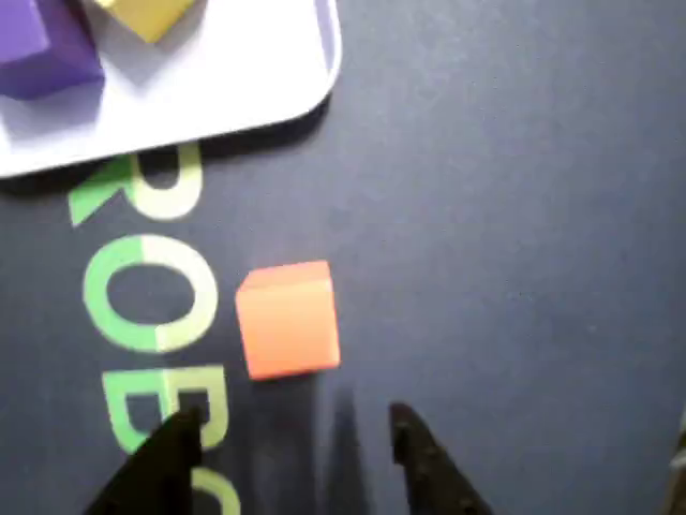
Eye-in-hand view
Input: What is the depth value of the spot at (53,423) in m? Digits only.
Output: 0.140
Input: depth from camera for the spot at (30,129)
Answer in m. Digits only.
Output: 0.115
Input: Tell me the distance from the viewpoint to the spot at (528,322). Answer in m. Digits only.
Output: 0.139
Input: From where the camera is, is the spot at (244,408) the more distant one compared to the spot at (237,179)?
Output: Yes
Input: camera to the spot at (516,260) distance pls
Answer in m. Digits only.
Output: 0.133
